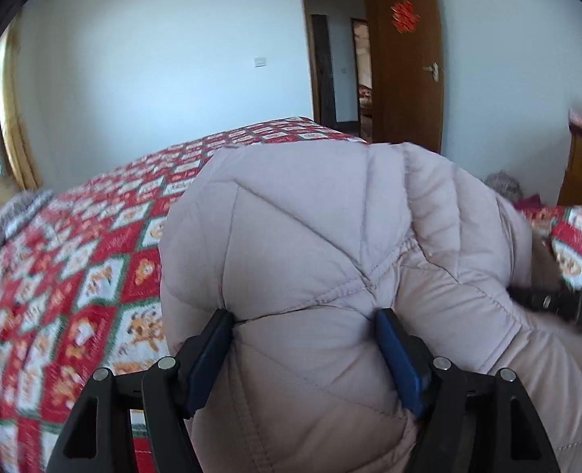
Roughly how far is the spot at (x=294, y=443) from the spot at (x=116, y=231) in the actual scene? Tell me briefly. Just about 42.8 centimetres.
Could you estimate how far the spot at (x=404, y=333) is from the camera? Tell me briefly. Roughly 8.8 centimetres from the viewpoint.
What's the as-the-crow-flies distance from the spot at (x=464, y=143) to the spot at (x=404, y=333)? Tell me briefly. Just about 204.2 centimetres.
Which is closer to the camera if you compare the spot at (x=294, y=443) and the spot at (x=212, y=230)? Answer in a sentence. The spot at (x=294, y=443) is nearer.
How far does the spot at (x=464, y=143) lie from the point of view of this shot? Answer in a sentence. The depth is 147.4 centimetres.
